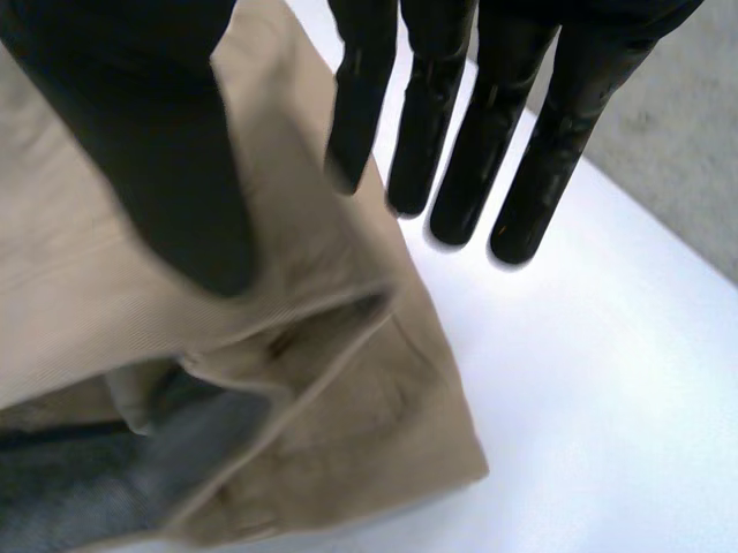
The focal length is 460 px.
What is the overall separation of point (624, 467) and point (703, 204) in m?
0.335

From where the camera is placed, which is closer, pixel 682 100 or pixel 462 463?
pixel 462 463

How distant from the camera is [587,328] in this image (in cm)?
44.0

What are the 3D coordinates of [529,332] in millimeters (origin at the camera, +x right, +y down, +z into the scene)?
(152, 55, 419)

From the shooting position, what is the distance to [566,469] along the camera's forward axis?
360 millimetres

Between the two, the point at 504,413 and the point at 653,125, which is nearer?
the point at 504,413

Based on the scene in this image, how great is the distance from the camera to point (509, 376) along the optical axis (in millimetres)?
390

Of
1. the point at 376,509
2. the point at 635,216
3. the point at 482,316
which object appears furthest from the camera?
the point at 635,216

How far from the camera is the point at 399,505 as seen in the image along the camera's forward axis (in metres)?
0.313

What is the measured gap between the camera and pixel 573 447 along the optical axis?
0.371 meters

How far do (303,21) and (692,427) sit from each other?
60.7 centimetres

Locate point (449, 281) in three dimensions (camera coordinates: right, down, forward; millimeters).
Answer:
(78, 8, 421)

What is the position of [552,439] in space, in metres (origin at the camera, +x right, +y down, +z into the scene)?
(0.154, 0.137, 0.370)

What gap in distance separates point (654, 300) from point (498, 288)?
19.5 centimetres

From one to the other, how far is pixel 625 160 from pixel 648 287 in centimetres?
17.0

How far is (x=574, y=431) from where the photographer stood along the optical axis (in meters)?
0.379

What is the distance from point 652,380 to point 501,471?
0.646 feet

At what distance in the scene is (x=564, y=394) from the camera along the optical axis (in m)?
0.395

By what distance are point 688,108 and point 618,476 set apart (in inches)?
15.93

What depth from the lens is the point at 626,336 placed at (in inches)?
17.70

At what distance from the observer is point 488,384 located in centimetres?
38.1

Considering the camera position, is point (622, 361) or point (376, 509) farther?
point (622, 361)

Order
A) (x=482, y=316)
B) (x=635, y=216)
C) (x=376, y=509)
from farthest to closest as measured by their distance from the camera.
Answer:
1. (x=635, y=216)
2. (x=482, y=316)
3. (x=376, y=509)
